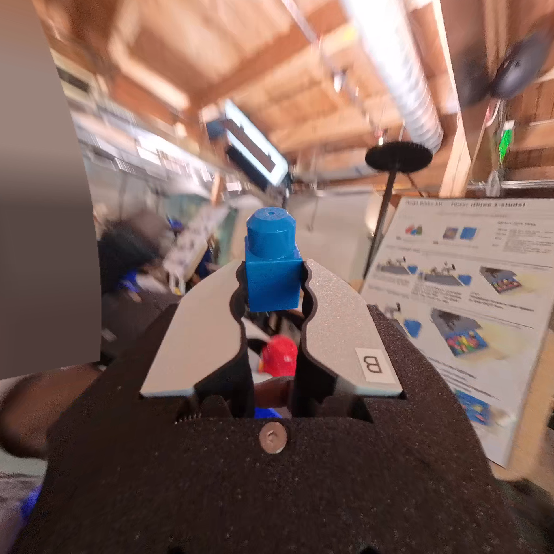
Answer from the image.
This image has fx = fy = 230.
### which is nearer, the black stand near column 386, row 204 or the blue one-stud mega block near column 271, row 267
the blue one-stud mega block

### Compare the depth of the red block near column 280, row 355 and the spot at column 468, row 60. Which is farther?
the spot at column 468, row 60

### distance from camera to the spot at column 512, row 261? No need to be exact.
15 in

